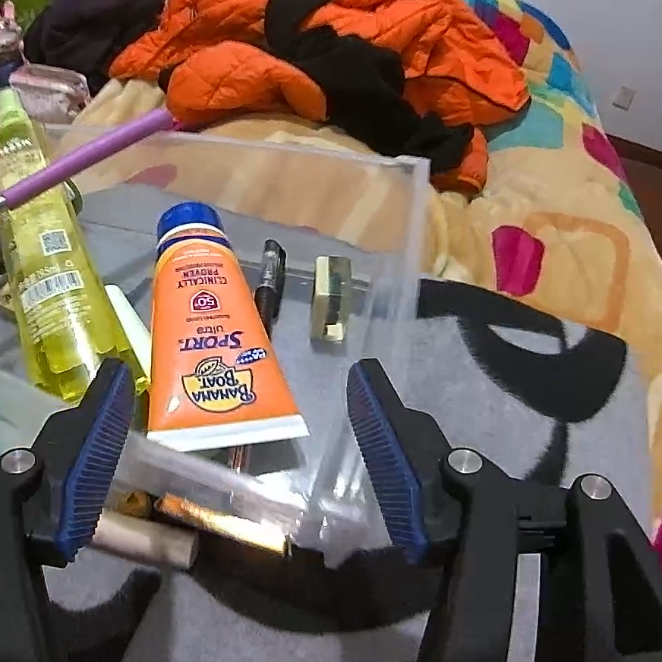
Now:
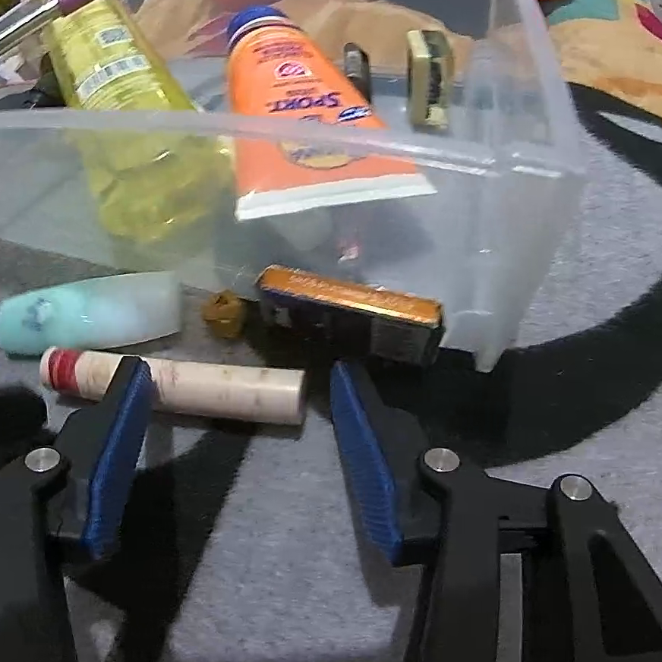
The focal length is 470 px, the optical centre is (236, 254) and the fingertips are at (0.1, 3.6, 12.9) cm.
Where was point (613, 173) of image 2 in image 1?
[483, 399]
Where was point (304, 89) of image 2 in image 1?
[212, 326]
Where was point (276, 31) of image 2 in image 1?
[199, 246]
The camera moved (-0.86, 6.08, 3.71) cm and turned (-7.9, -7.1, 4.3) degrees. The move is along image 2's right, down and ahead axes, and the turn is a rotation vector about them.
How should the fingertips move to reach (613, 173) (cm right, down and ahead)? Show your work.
Same point in image 1: (483, 399)
Lens distortion: too large to triangulate
Estimated depth ~ 13.5 cm
Right of the camera ~ 14.4 cm
Down from the camera ~ -3.1 cm
From the fingertips = (right, down, depth) - fingertips = (14.4, -3.1, 13.5) - (0.1, 3.6, 12.9) = (14.3, -6.7, 0.6) cm
Between the fingers? no
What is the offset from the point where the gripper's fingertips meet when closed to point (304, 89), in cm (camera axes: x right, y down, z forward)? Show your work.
Same point in image 1: (212, 326)
Lens distortion: small
With the camera's turn undone = (212, 326) rotated by (7.9, 7.1, -4.3) degrees = (273, 260)
Disparity in y = 260 - 89 = 171 px
Pixels from centre = 260 - 254 = 6 px
Depth = (focal length * move down - pixels from centre * move ahead) / disparity = (470 * 6.08 - 6 * 3.71) / 171 = (2857.6 - 22.26) / 171 = 2835.34 / 171 = 16.6 cm
Right of the camera ~ 2.5 cm
Down from the camera ~ -6.1 cm
From the fingertips = (right, down, depth) - fingertips = (2.5, -6.1, 16.6) - (0.1, 3.6, 12.9) = (2.4, -9.7, 3.7) cm
Between the fingers? no
